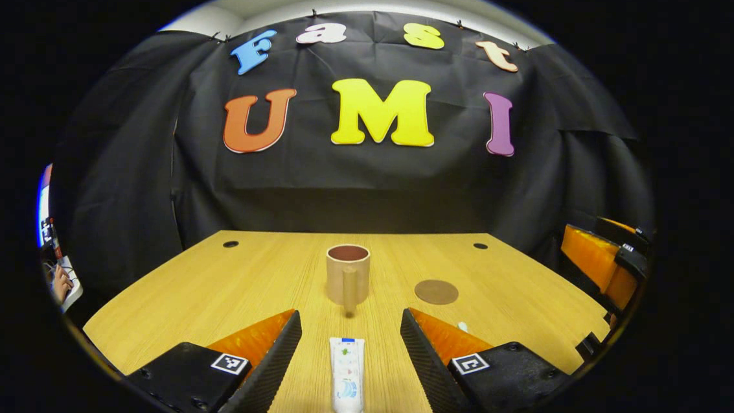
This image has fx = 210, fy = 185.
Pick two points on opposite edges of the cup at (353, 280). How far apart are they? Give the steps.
Actual span ≈ 6.7 cm
Edge pixels: (327, 280), (368, 280)
Span in pixels = 368 - 327 = 41 px
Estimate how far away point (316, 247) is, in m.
0.56
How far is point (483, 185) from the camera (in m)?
0.63
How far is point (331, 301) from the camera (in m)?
0.33
